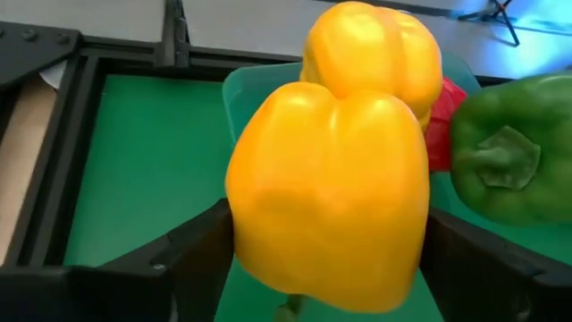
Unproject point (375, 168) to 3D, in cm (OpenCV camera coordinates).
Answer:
(2.4, 0.1, 7.9)

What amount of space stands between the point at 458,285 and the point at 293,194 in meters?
0.051

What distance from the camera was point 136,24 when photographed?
0.811ft

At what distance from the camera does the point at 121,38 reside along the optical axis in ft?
0.784

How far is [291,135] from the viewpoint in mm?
83

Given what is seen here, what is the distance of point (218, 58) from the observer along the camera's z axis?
0.239 metres

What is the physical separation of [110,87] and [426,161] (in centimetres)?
23.7

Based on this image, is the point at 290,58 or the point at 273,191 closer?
the point at 273,191

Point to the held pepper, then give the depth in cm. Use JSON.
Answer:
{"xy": [331, 197], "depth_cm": 8.1}

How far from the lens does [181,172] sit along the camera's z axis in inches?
8.37

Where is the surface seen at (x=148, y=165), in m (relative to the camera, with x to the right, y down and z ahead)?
(-0.102, 0.001, 0.210)

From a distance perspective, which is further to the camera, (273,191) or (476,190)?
(476,190)

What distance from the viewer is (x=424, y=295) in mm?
210

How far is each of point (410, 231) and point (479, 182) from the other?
86 mm

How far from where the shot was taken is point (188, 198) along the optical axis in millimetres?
206

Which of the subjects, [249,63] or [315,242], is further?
[249,63]

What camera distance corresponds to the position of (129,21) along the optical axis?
0.811ft

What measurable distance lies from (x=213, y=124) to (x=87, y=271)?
197 mm
